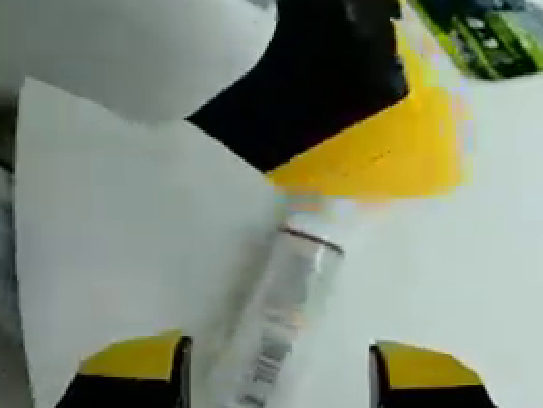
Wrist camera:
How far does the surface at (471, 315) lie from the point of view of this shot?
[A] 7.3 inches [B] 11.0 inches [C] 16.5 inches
[A]
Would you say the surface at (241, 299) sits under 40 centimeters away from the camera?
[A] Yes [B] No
[A]
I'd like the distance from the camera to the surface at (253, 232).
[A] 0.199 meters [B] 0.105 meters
[A]
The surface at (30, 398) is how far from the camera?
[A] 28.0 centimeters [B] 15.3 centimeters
[B]
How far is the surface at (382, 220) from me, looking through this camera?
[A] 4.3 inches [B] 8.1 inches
[B]
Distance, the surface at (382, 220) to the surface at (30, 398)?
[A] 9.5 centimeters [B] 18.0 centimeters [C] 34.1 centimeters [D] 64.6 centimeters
[B]
